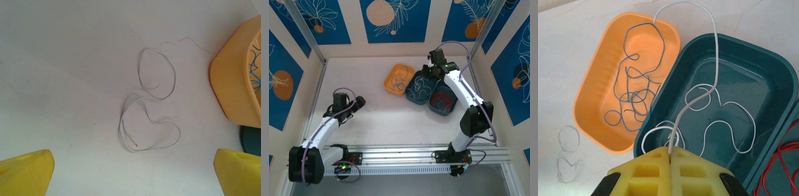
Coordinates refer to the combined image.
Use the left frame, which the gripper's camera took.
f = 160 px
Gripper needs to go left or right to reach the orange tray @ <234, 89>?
right
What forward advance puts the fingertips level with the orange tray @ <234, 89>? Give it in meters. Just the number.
0.156
